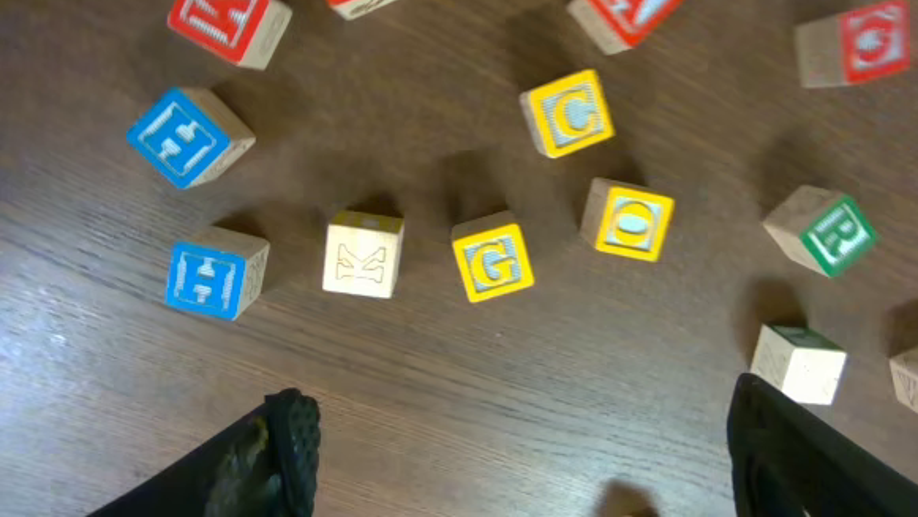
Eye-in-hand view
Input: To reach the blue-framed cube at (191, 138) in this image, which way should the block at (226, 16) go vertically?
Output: down
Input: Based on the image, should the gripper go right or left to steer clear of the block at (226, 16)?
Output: right
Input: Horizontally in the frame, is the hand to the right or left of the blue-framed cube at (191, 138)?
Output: right
